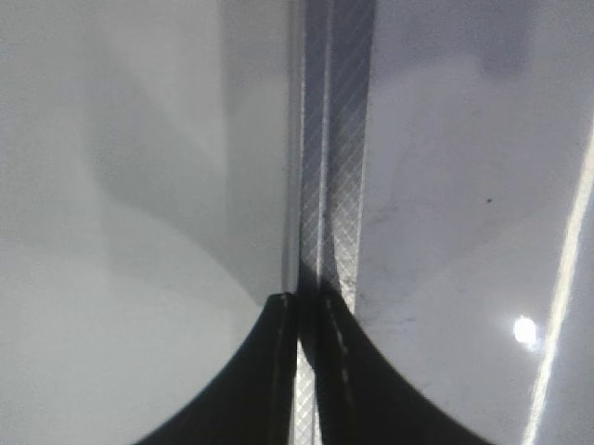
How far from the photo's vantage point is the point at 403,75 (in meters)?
0.106

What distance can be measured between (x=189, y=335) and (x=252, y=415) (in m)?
0.068

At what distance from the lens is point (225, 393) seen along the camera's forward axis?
0.242 ft

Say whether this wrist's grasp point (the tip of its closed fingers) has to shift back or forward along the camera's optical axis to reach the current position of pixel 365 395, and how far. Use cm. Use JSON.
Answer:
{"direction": "back", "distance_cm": 4.6}

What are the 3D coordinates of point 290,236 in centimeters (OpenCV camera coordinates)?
(-0.2, 0.8, 12.4)

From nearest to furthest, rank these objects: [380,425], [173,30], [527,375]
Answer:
[380,425], [173,30], [527,375]

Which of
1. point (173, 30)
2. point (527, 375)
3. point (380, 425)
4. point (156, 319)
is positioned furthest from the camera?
point (527, 375)

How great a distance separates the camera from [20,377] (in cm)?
12.5

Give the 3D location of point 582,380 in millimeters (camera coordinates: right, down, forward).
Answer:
(94, 57, 152)

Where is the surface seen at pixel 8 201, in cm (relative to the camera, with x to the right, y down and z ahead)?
(-6.7, -0.1, 10.8)

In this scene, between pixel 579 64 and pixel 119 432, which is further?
pixel 119 432

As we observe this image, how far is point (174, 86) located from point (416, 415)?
8.3 centimetres

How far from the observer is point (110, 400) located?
133 millimetres

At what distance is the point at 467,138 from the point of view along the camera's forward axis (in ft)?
0.374

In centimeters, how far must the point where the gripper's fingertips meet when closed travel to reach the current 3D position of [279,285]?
1.8

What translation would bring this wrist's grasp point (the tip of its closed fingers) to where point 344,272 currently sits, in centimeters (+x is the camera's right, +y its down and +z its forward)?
(1.0, -1.8, 0.3)

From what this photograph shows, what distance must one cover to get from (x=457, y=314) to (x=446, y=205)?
35 mm

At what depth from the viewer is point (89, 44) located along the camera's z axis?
0.324ft

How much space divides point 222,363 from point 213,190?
5.5 centimetres

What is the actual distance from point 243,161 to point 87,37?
1.69 inches

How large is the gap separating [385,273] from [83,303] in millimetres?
81

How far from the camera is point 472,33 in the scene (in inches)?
4.10

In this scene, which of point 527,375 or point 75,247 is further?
point 527,375

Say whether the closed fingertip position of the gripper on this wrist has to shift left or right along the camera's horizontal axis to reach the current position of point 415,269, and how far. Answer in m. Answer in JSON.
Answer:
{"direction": "right", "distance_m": 0.030}

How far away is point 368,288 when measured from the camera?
0.126 m

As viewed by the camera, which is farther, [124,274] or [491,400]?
[491,400]

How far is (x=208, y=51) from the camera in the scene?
10.4cm
